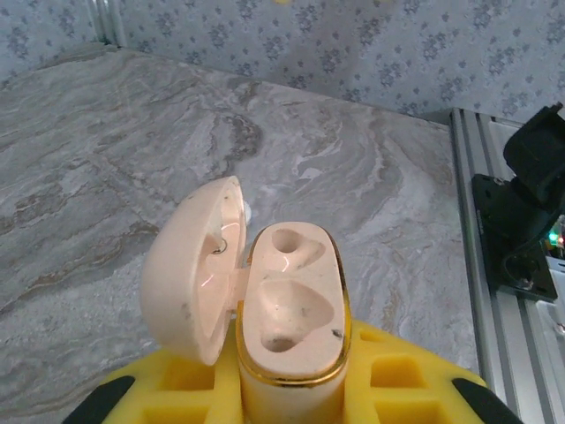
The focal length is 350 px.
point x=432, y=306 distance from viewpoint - 35 centimetres
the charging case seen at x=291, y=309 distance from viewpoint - 7 centimetres
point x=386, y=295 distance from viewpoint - 35 centimetres
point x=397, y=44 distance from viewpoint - 62 centimetres
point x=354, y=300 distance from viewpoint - 34 centimetres
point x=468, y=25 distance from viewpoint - 57 centimetres
